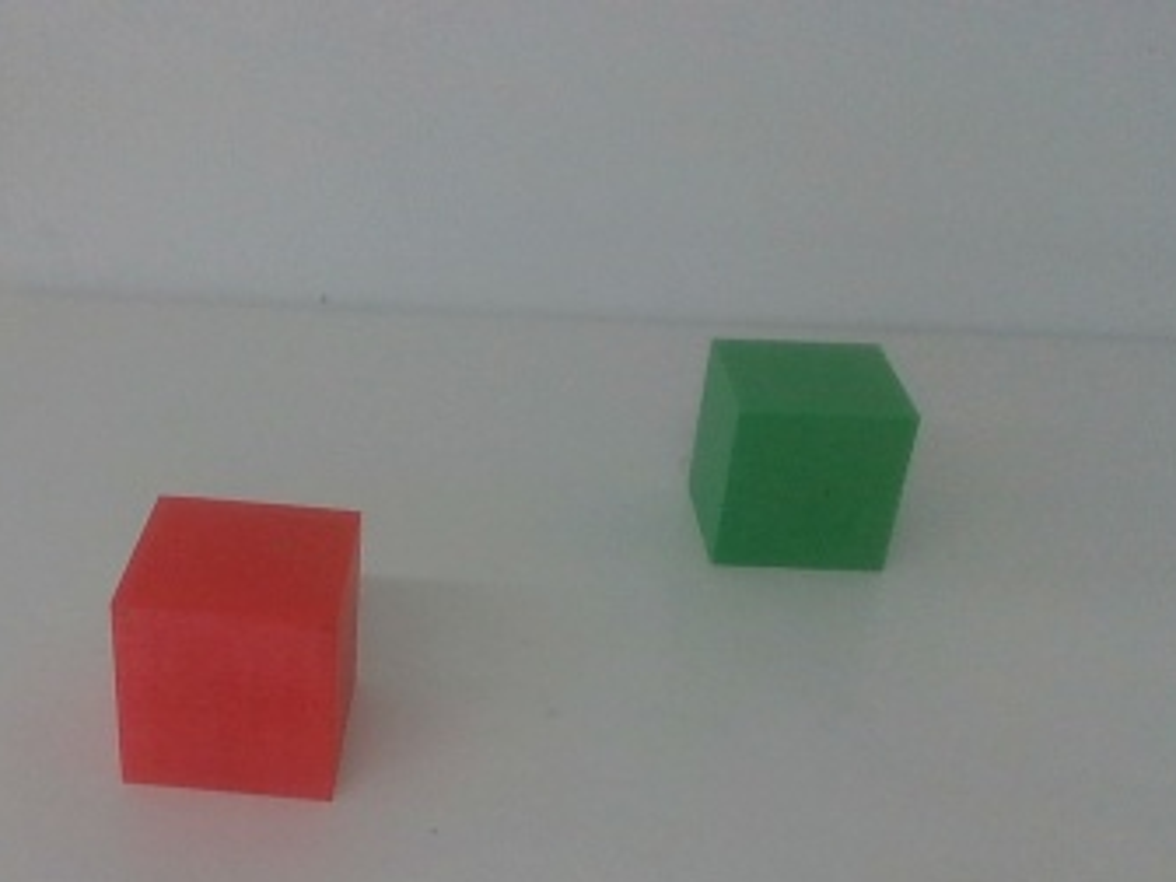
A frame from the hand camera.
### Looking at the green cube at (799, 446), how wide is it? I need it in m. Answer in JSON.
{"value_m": 0.063}

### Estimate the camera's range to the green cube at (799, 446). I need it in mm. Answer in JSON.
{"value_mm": 454}

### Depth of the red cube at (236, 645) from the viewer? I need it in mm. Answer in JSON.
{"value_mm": 357}

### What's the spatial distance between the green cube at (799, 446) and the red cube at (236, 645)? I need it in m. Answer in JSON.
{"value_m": 0.190}

